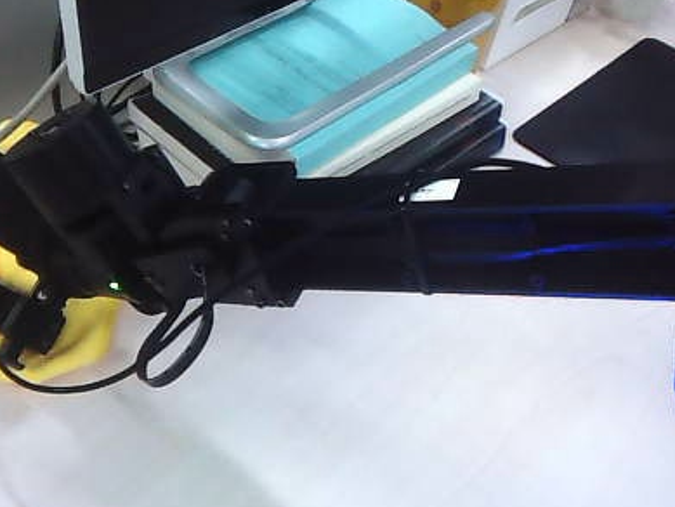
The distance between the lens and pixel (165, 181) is 16.6 inches.
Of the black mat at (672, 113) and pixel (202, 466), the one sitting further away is the black mat at (672, 113).
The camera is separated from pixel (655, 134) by 33.9 inches.
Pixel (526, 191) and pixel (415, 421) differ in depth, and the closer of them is pixel (526, 191).
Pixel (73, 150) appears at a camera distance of 15.3 inches.
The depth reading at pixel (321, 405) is 22.2 inches.
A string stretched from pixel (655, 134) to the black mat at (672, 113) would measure 2.1 inches.
